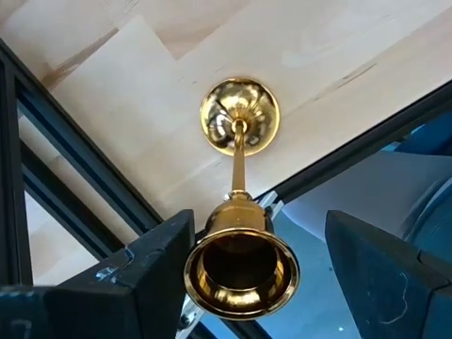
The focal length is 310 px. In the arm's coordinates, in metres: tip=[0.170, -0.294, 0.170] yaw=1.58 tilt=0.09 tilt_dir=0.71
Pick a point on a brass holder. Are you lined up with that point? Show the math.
Brass holder: at (241, 268)
Spot straight below the gripper: (260, 225)
Error right in the picture: about -0.008 m
Error up in the picture: about -0.006 m
Picture right, in the arm's axes = (cos(yaw), sin(yaw)) = (cos(1.58), sin(1.58)) = (-0.009, 1.000)
Picture up, in the arm's axes = (-sin(yaw), cos(yaw)) = (-1.000, -0.009)
Move = error right * picture right + error up * picture up = -0.008 * (-0.009, 1.000) + (-0.006) * (-1.000, -0.009) = (0.006, -0.008) m
Target = tip + move = (0.170, -0.294) + (0.006, -0.008) = (0.176, -0.302) m
Length of the move = sqrt(0.006^2 + (-0.008)^2) = 0.010 m
Lined up (within 0.02 m)? 0.010 < 0.02, so yes
